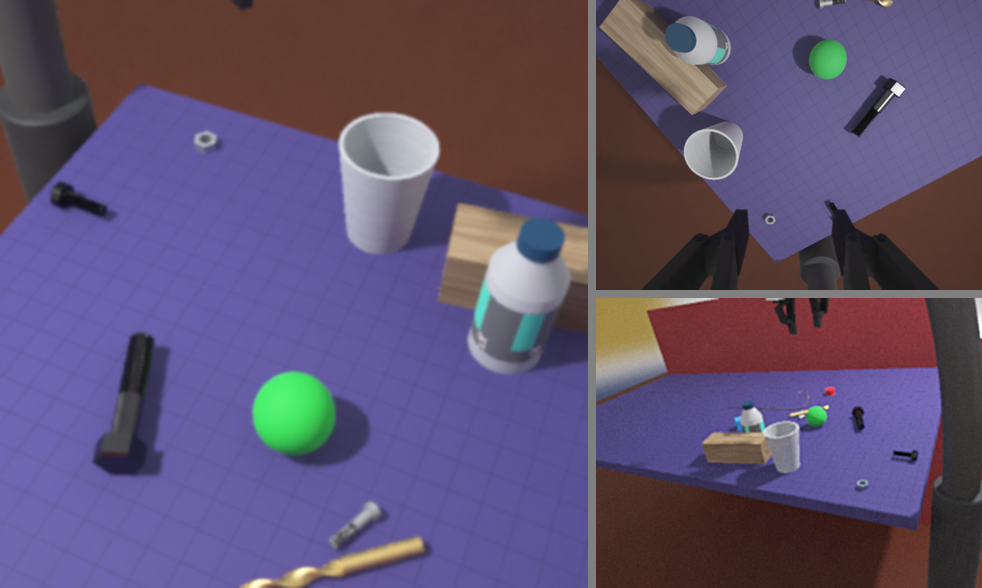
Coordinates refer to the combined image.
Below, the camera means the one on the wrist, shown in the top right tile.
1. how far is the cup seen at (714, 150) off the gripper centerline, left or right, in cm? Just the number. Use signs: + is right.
-13.4
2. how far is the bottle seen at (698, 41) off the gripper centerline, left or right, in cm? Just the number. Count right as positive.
-11.0
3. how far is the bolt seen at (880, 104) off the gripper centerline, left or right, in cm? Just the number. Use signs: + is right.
14.9
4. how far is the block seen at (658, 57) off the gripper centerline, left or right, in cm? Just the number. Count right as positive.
-18.8
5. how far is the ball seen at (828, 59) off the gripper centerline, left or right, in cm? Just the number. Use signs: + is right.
5.3
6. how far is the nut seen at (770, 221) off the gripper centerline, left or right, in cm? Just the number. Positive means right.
-4.1
